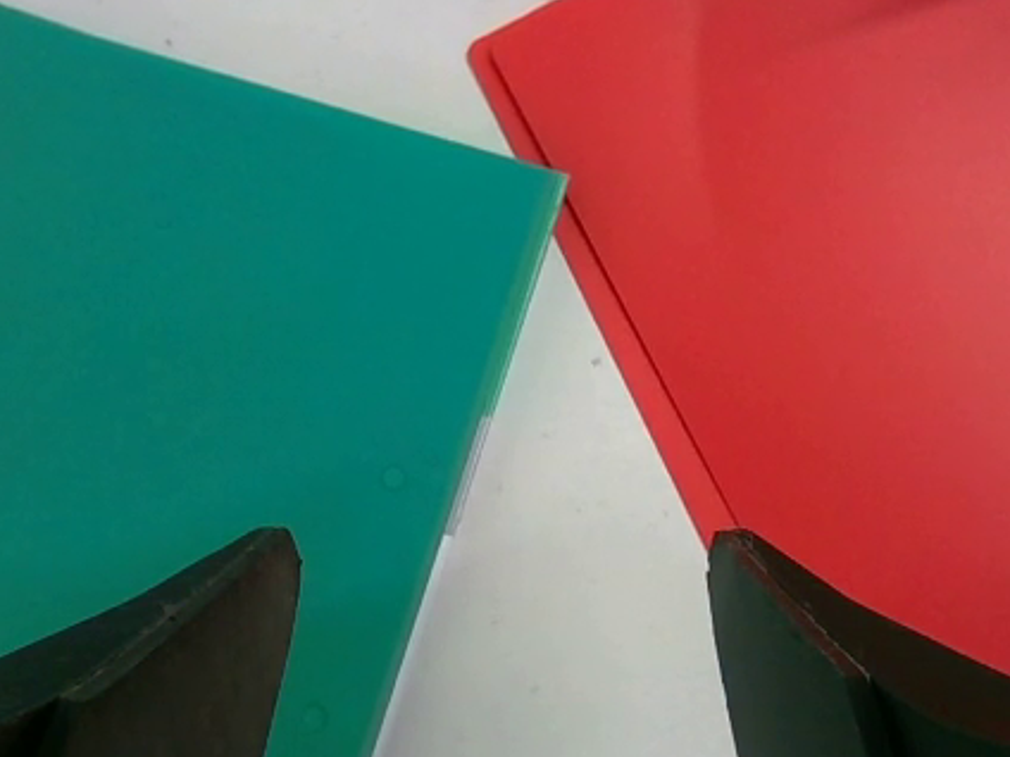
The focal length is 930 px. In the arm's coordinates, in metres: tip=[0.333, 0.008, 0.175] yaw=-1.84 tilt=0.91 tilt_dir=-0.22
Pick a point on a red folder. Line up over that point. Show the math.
Red folder: pixel (923, 139)
Where the gripper would land: (552, 507)
Gap right in the image ≈ 0.125 m
Gap up in the image ≈ 0.122 m
Image right, in the arm's axes = (cos(yaw), sin(yaw)) = (cos(-1.84), sin(-1.84)) = (-0.266, -0.964)
Image up, in the arm's axes = (-sin(yaw), cos(yaw)) = (0.964, -0.266)
Move = gap right × image right + gap up × image up = 0.125 × (-0.266, -0.964) + 0.122 × (0.964, -0.266) = (0.084, -0.153) m
New position = tip + move = (0.333, 0.008) + (0.084, -0.153) = (0.417, -0.145) m
Length of the move = √(0.084² + (-0.153)²) = 0.175 m
Already lined up (within 0.02 m)? 0.175 ≥ 0.02, so no
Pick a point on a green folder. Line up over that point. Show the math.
Green folder: pixel (182, 305)
Where the gripper would land: (552, 507)
Gap right in the image ≈ -0.126 m
Gap up in the image ≈ 0.071 m
Image right, in the arm's axes = (cos(yaw), sin(yaw)) = (cos(-1.84), sin(-1.84)) = (-0.266, -0.964)
Image up, in the arm's axes = (-sin(yaw), cos(yaw)) = (0.964, -0.266)
Move = gap right × image right + gap up × image up = -0.126 × (-0.266, -0.964) + 0.071 × (0.964, -0.266) = (0.102, 0.103) m
New position = tip + move = (0.333, 0.008) + (0.102, 0.103) = (0.435, 0.111) m
Length of the move = √(0.102² + 0.103²) = 0.145 m
Already lined up (within 0.02 m)? 0.145 ≥ 0.02, so no
